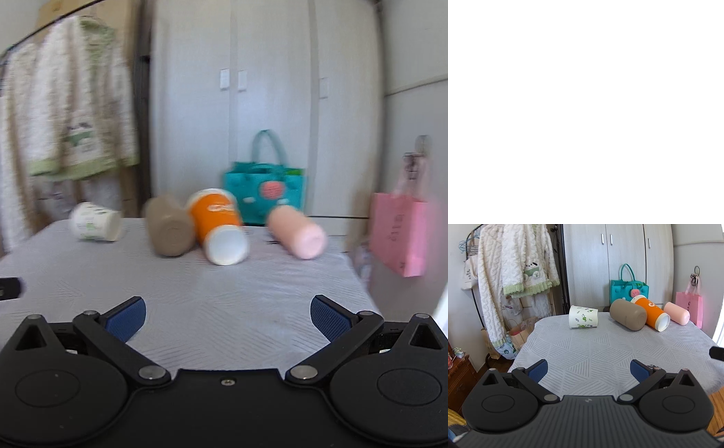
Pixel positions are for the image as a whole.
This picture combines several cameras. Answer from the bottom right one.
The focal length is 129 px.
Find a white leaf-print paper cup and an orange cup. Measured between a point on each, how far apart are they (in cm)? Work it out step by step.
White leaf-print paper cup: pixel (583, 316), depth ≈ 36.6 cm
Orange cup: pixel (651, 313), depth ≈ 35.5 cm
Difference in the image plane ≈ 20.8 cm
Depth difference = 36.6 − 35.5 = 1.1 cm
Total distance = √(difference in the image plane² + depth difference²) = √(20.8² + 1.1²) = 20.8 cm
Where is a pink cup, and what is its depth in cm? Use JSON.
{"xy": [676, 313], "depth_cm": 38.4}
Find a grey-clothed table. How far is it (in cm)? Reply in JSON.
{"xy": [603, 348], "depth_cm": 30.5}
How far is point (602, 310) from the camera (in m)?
1.15
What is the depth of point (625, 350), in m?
0.29
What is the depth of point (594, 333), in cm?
36.6
